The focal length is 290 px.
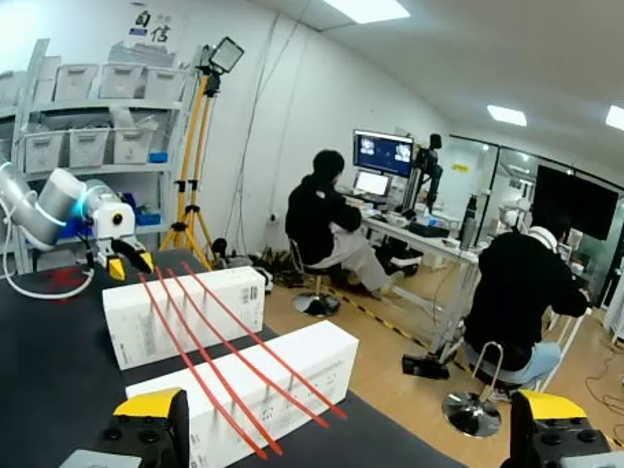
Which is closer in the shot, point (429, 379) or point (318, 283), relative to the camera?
point (429, 379)

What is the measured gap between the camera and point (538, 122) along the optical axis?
3188 millimetres

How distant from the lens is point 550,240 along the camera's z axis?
0.928 meters

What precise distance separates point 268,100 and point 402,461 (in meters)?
2.967

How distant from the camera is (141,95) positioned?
1.513m

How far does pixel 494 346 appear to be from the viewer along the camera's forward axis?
965 mm

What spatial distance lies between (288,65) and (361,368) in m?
2.870

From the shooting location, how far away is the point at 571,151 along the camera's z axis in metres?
3.453

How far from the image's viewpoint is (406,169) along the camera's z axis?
2335mm

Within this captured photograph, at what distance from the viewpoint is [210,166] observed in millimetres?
2493

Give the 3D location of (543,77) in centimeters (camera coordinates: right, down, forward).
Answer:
(227.0, -175.5, 194.1)

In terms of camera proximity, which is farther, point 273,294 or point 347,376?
point 273,294

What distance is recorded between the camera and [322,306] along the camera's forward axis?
2.189 metres

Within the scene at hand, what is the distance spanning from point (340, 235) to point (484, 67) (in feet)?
8.482

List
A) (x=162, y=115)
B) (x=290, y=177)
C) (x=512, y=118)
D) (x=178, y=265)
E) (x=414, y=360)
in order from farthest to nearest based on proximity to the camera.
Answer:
(x=512, y=118) > (x=290, y=177) > (x=162, y=115) > (x=414, y=360) > (x=178, y=265)

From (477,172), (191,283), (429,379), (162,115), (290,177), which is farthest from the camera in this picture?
(477,172)

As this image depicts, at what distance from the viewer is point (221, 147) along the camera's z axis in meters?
2.508

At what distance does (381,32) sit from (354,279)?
2.566m

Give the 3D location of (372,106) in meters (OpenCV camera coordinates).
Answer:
(0.775, -1.787, 3.675)

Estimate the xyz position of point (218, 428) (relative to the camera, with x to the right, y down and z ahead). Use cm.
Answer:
(-9.5, 17.8, 21.8)

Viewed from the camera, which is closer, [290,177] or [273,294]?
[273,294]

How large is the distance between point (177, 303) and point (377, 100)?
159.08 inches

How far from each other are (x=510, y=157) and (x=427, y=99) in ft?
7.062
